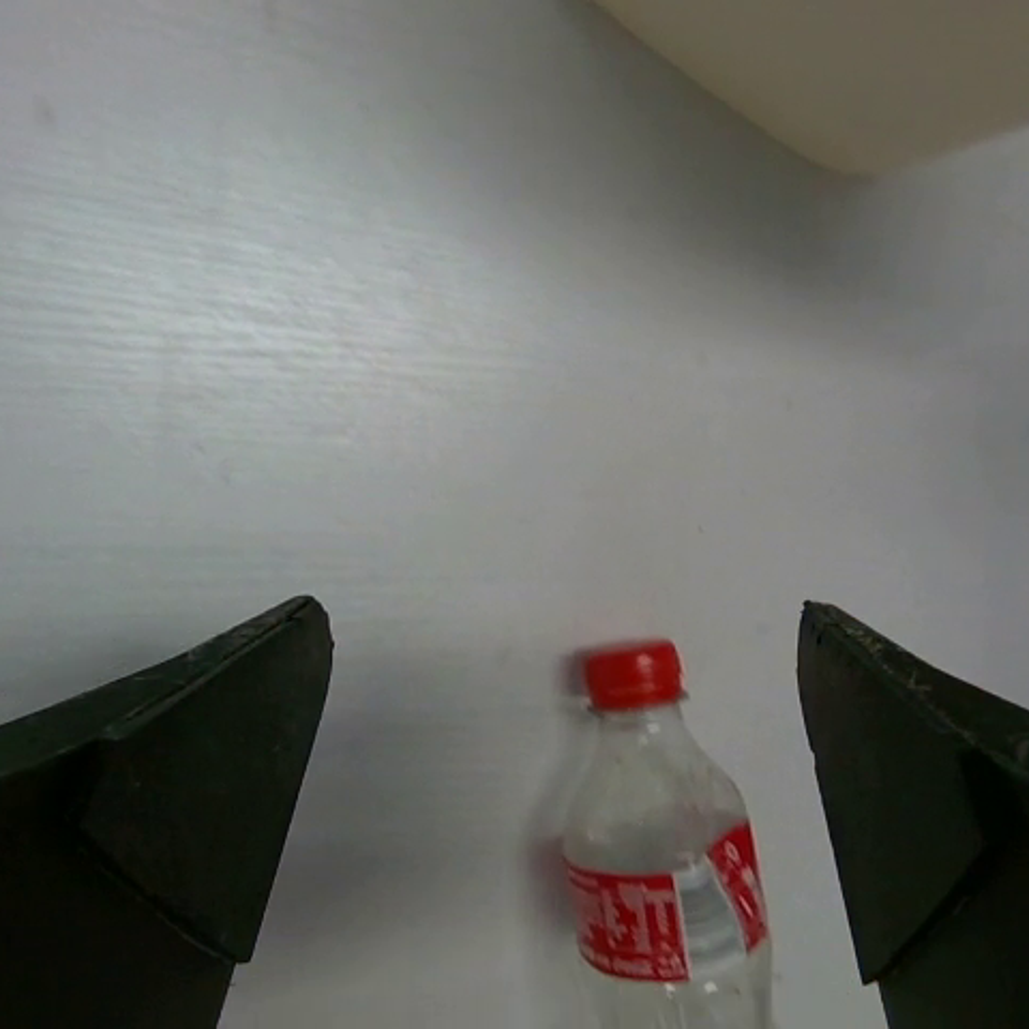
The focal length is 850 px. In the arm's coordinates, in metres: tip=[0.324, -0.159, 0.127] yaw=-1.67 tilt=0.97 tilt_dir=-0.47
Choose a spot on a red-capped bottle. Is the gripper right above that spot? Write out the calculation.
Red-capped bottle: pixel (661, 858)
Spot straight below the gripper: (396, 575)
Offset right in the picture ≈ 0.065 m
Offset up in the picture ≈ -0.082 m
Picture right, in the arm's axes = (cos(yaw), sin(yaw)) = (cos(-1.67), sin(-1.67)) = (-0.099, -0.995)
Picture up, in the arm's axes = (-sin(yaw), cos(yaw)) = (0.995, -0.099)
Move = offset right × picture right + offset up × picture up = 0.065 × (-0.099, -0.995) + (-0.082) × (0.995, -0.099) = (-0.088, -0.057) m
Goal = tip + move = (0.324, -0.159) + (-0.088, -0.057) = (0.236, -0.216) m
Length of the move = √((-0.088)² + (-0.057)²) = 0.105 m
Lined up (within 0.02 m)? 0.105 ≥ 0.02, so no
